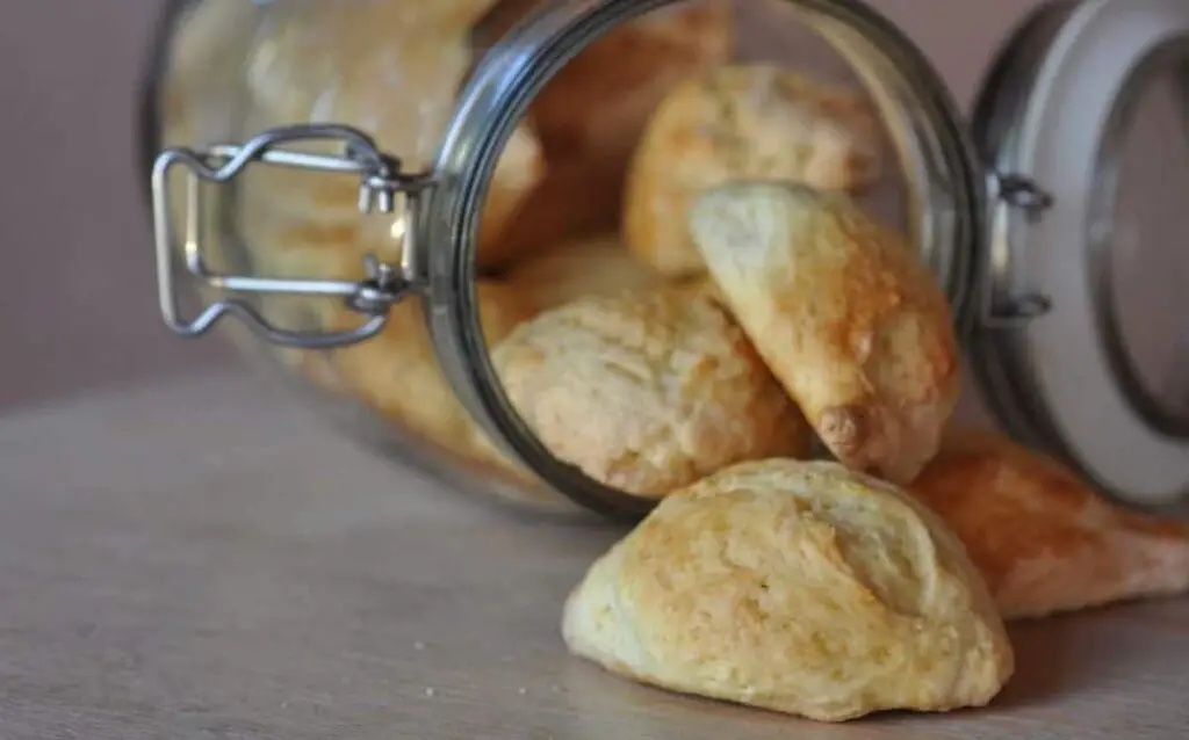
What's the 3D distance the biscuit at (793, 599) to point (685, 45), in mm? Digits only.
158
Next: the metal wire bail clasp or the biscuit at (793, 599), which is closer to the camera?
biscuit
Which has the larger depth value, point (685, 45) or point (704, 437)?
point (685, 45)
If you measured from the camera, how much farther would point (355, 229) be than point (721, 414), in mm? Digits only.
58
